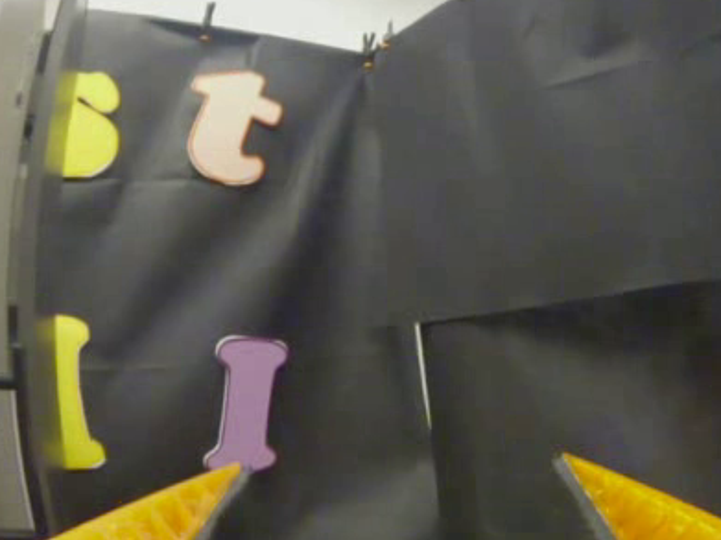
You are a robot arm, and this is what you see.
what depth is the spot at <526, 524> at
A: 1.443 meters
B: 0.790 meters
B
what depth is the spot at <653, 89> at
A: 0.428 meters
B: 0.182 meters
C: 0.656 meters
D: 0.279 meters
C
what depth is the spot at <192, 327> at
A: 1.079 meters
B: 2.112 meters
A
